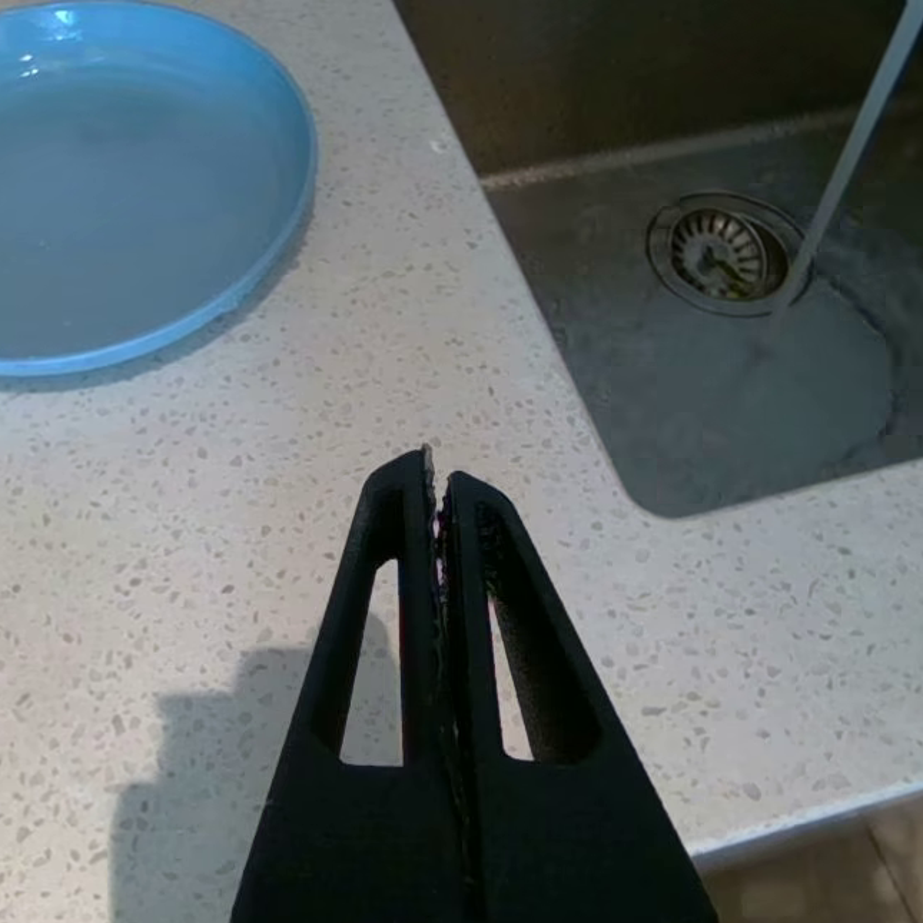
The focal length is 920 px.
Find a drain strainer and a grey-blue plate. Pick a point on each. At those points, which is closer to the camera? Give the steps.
Drain strainer: at (720, 238), depth ≈ 65.5 cm
Grey-blue plate: at (53, 198), depth ≈ 37.6 cm
Comparison: 37.6 < 65.5
Closer: grey-blue plate
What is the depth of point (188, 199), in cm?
37.2
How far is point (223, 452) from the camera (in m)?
0.33
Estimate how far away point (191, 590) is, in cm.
30.7
